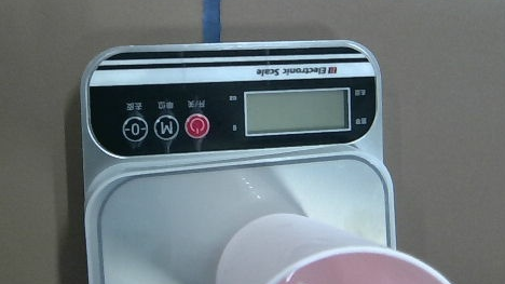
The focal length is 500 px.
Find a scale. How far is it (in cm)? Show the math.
Position in the image: (209, 137)
Edges: (85, 199), (392, 188)
Apparent span = √((392 − 85)² + (199 − 188)²) = 307 px
True span ≈ 14.4 cm
Depth = focal length × true span ÷ apparent span = 500 × 14.4 ÷ 307 = 23.5 cm
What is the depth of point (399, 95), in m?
0.276
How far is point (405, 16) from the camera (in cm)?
27.5
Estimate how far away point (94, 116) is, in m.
0.231
